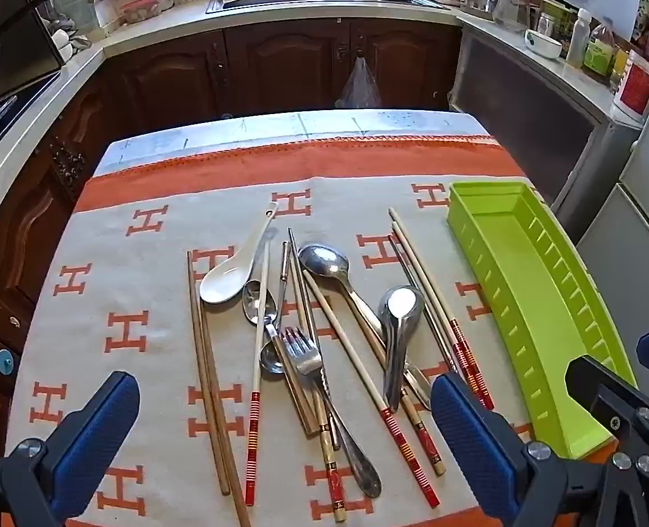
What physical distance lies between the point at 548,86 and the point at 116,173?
35.81 inches

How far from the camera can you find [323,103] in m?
1.028

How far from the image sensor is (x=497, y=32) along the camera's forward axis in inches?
28.73

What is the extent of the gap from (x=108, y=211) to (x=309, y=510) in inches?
16.12

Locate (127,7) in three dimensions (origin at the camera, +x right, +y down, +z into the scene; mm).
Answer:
(-651, -925, 820)

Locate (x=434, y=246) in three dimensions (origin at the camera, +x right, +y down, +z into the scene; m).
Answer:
(0.118, -0.018, 0.357)

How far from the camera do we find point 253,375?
26.4 cm

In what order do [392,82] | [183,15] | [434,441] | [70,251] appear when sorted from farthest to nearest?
[392,82]
[183,15]
[70,251]
[434,441]

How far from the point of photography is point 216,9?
792mm

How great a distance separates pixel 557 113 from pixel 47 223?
1087 millimetres

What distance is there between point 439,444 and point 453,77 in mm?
1183

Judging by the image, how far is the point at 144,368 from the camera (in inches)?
10.31

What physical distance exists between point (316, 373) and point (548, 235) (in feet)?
0.977

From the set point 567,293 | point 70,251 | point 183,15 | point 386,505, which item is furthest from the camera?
point 183,15

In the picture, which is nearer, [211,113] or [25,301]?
[25,301]

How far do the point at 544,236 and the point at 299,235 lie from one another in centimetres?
28.3

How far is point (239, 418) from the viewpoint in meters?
0.243

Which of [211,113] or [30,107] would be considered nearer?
[30,107]

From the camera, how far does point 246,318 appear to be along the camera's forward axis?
0.978 ft

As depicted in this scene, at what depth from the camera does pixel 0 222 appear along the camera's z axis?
33.2cm

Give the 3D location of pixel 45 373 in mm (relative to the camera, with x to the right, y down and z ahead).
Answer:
(-271, 107, 245)

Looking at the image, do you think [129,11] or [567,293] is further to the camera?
[129,11]

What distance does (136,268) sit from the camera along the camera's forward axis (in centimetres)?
32.8
